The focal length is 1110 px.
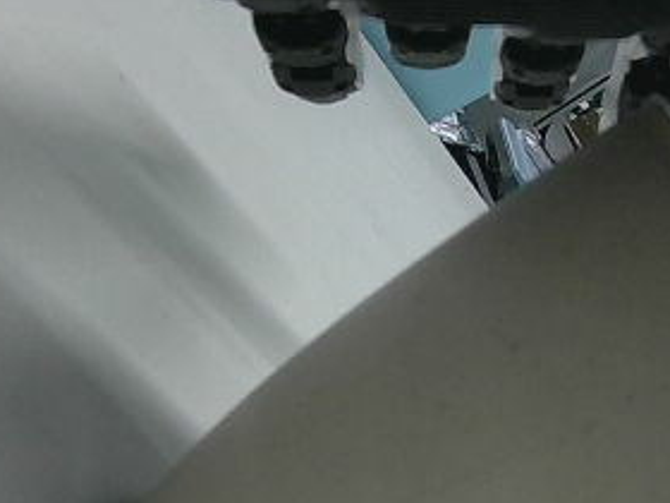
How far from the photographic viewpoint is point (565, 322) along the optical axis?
131mm

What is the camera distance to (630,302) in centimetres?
12.7

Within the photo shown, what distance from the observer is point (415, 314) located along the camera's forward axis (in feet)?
0.48

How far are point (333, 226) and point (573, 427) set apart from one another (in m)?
0.26

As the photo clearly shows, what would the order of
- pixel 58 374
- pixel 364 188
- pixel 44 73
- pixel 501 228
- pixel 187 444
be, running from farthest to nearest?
pixel 364 188
pixel 44 73
pixel 187 444
pixel 58 374
pixel 501 228

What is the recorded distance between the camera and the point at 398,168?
0.53m

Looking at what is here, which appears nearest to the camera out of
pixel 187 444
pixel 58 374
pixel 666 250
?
pixel 666 250

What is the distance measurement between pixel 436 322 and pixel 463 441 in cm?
1.7

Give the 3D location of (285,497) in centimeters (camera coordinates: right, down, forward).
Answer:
(-0.7, 3.3, 14.9)

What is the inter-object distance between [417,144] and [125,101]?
0.34 meters

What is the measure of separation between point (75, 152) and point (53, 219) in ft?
0.09

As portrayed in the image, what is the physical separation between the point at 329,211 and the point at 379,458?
0.25 m

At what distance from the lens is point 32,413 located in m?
0.18

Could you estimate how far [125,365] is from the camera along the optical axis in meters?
0.21

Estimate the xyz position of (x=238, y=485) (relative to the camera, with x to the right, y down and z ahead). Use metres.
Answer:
(-0.014, 0.033, 0.156)

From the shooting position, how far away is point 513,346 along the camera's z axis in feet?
0.44

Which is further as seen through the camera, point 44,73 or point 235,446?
point 44,73

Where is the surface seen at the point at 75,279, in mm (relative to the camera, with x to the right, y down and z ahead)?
(-49, 5, 215)

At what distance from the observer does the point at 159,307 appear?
23.7 cm

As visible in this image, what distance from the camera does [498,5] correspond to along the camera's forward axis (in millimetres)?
93

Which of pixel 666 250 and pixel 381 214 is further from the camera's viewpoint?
pixel 381 214

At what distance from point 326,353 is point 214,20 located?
0.26 m

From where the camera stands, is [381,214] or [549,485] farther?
[381,214]
